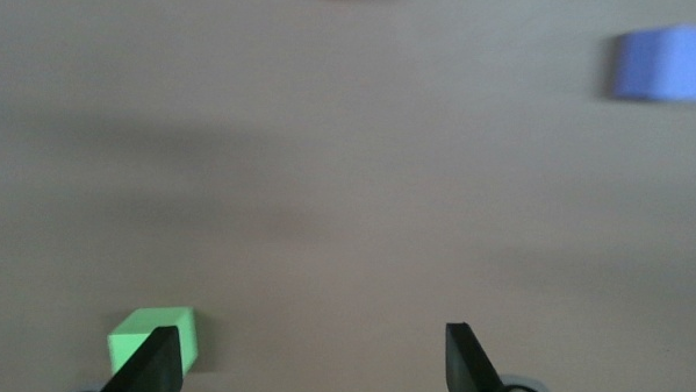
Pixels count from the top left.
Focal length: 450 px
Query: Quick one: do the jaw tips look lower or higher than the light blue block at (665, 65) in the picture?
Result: lower
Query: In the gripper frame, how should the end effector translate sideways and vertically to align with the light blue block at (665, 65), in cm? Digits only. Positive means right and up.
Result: 28.6, 12.0
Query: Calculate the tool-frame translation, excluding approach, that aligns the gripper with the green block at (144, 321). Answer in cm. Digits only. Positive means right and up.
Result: -18.7, -12.8
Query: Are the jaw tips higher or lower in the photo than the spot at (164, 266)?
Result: lower
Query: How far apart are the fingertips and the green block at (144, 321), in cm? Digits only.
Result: 35.5
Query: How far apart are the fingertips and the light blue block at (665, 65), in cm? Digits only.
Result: 38.5
